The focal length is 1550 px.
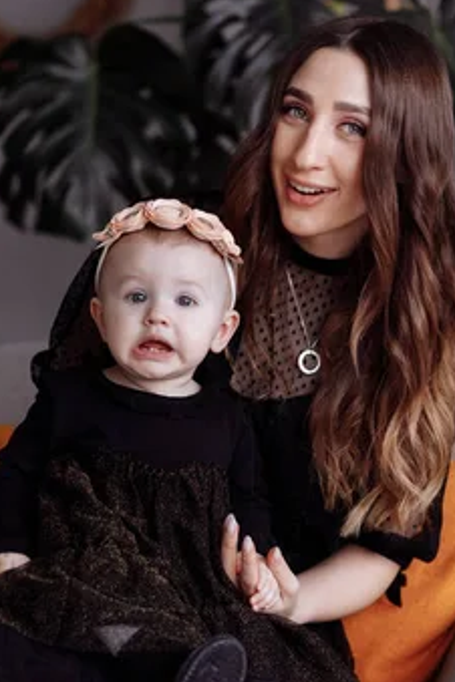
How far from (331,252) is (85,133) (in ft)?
2.43

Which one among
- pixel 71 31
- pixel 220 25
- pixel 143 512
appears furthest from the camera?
pixel 71 31

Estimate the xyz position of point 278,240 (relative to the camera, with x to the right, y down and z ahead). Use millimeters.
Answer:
(66, -128, 1974)

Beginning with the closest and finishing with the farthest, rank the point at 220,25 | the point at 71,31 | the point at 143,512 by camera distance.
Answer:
the point at 143,512
the point at 220,25
the point at 71,31

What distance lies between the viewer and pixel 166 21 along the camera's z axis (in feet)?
8.90

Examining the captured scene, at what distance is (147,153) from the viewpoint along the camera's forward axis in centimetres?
256

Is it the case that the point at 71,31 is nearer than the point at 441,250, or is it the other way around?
the point at 441,250

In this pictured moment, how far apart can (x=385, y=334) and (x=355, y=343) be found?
0.04 metres

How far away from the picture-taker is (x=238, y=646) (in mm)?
1444

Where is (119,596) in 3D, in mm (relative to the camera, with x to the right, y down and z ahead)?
(-107, 255, 1538)

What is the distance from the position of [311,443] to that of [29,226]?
1.47 metres

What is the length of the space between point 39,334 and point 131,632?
182cm

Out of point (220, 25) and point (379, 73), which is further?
point (220, 25)

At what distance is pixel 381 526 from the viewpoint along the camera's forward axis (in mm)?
1807

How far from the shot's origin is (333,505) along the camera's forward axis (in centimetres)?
184

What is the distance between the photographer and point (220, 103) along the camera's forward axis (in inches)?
97.4

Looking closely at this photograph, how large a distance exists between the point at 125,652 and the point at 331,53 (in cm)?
78

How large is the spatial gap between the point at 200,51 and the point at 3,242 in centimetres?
96

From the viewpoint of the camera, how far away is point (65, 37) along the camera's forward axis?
2.62m

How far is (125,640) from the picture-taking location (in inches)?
58.0

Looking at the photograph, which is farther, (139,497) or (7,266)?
(7,266)

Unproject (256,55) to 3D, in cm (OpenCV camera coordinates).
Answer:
(5, -44, 241)

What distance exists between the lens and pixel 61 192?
8.29ft
